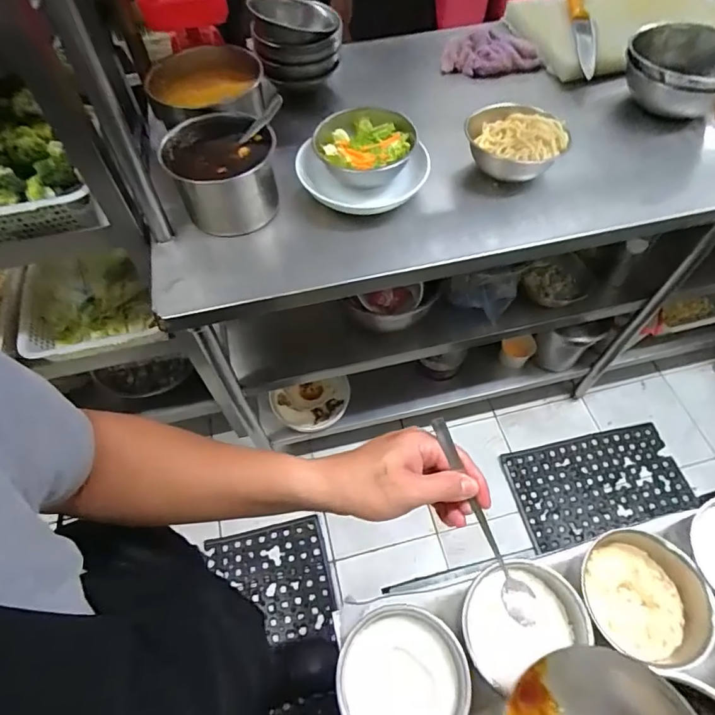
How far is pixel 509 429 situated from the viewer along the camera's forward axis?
5.035 ft

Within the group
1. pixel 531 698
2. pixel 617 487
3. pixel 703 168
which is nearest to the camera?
pixel 531 698

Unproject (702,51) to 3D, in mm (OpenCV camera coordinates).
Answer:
(655, -581, 899)

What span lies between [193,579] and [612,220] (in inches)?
31.49

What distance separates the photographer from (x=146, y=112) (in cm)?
99.8

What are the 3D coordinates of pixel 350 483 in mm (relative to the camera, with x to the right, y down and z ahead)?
(-5, 100, 377)

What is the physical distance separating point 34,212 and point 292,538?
1034 mm

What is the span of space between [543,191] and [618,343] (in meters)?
0.67

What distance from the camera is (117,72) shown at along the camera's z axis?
942 millimetres

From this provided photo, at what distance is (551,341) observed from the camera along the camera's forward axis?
133.0 cm

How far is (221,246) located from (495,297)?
576 millimetres

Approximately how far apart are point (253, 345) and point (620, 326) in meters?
0.97

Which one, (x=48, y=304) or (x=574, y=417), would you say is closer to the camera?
(x=48, y=304)

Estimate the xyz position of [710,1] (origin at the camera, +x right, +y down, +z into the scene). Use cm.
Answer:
(86.6, -87.3, 116.4)

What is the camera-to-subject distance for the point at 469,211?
2.731ft

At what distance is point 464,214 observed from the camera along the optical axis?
828 millimetres

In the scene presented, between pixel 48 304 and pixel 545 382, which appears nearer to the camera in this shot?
pixel 48 304

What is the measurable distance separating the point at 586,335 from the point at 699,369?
63.4 centimetres

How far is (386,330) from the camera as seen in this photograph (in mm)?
1038

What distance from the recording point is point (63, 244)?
79.4cm

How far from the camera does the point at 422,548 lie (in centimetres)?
135.4

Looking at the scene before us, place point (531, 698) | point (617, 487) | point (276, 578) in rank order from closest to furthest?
point (531, 698) → point (276, 578) → point (617, 487)

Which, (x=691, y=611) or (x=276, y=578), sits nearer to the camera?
(x=691, y=611)
